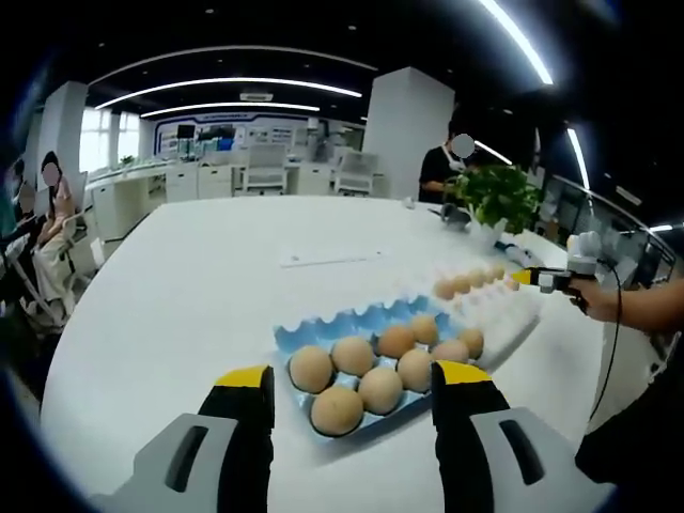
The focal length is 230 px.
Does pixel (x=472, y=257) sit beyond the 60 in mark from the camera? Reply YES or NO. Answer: NO
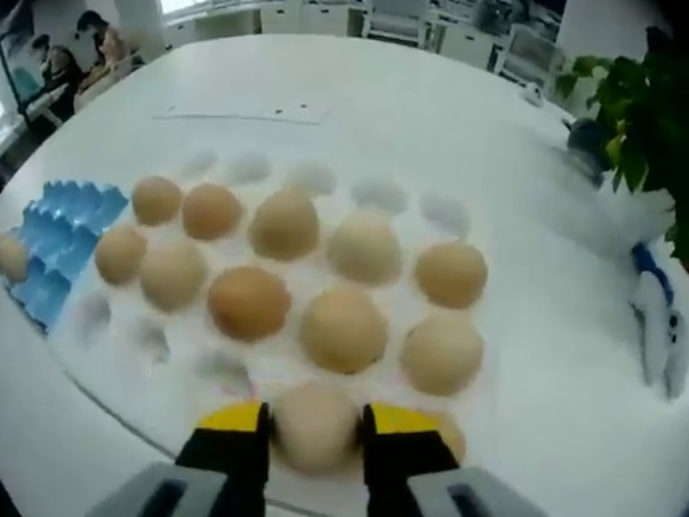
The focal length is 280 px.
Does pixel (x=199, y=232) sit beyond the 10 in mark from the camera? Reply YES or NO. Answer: NO
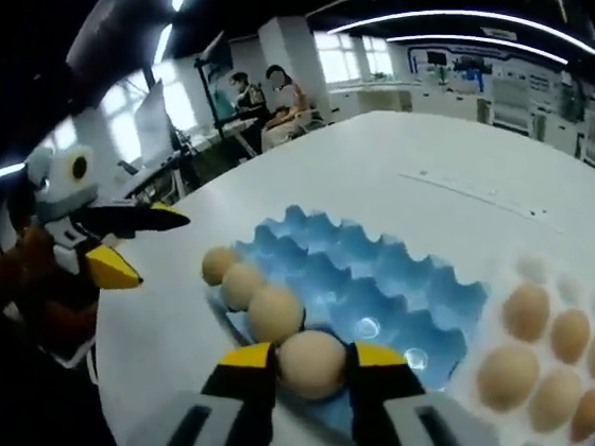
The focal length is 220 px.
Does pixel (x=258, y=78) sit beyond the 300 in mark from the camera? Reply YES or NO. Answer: NO
